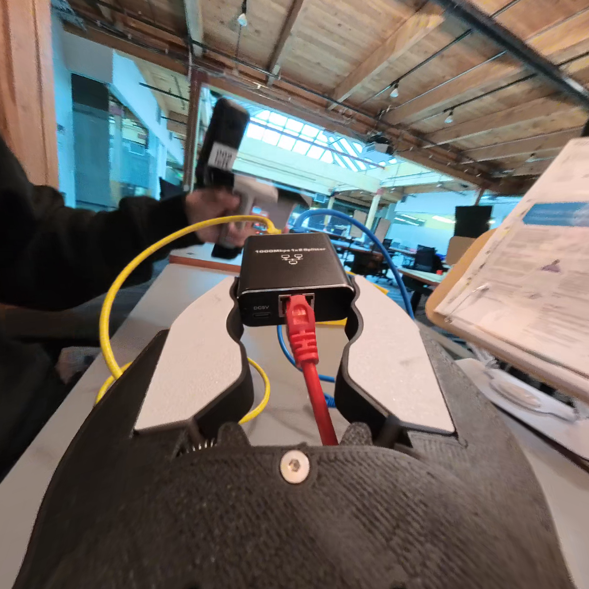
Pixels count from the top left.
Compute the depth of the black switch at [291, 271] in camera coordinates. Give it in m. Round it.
0.12 m
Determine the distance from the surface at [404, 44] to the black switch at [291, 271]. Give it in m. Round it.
4.32 m
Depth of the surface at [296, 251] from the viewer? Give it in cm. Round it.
13 cm
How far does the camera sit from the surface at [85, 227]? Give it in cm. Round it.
33 cm
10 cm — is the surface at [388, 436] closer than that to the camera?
yes
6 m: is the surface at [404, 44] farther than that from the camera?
no
